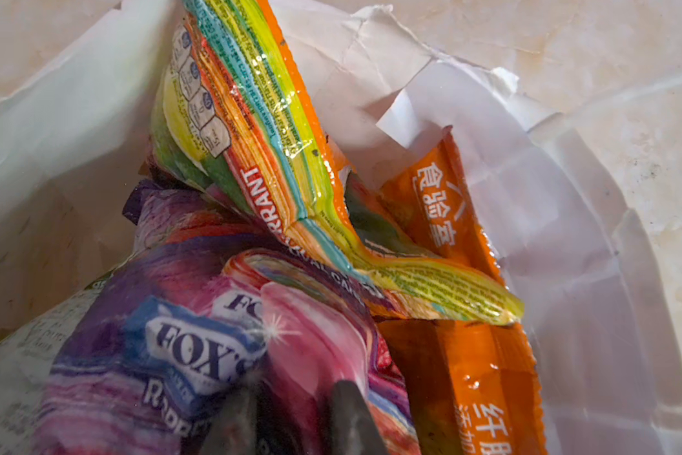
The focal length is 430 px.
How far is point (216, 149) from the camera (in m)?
0.125
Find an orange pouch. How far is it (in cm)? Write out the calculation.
Pixel: (426, 198)
Edges: (404, 229), (472, 206)
Size in the image = √((472 − 404)² + (229 − 206)²) = 72 px
Real size ≈ 2.4 cm
Depth = focal length × real size ÷ size in the image = 430 × 2.4 ÷ 72 = 14.3 cm
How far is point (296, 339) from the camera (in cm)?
10.0
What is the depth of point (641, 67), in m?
0.447
